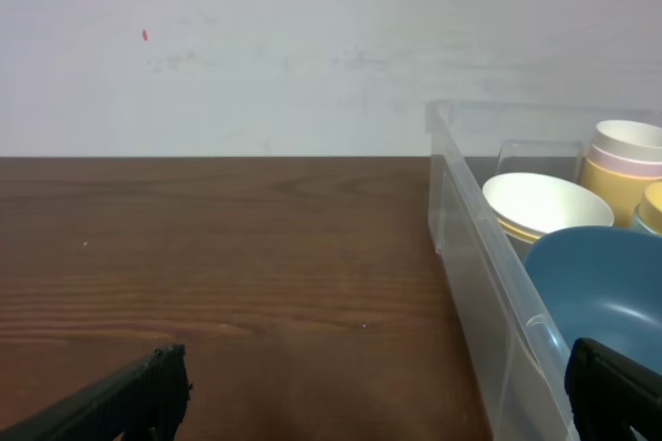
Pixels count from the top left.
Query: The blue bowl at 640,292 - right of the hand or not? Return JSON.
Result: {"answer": true}
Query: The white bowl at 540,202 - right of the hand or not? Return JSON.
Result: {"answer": true}
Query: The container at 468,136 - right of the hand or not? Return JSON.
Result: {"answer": true}
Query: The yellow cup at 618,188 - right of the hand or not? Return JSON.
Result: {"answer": true}
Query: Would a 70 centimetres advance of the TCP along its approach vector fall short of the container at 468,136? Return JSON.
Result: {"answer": false}
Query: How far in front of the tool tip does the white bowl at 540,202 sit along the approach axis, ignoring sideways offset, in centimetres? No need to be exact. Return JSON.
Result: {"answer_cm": 30}
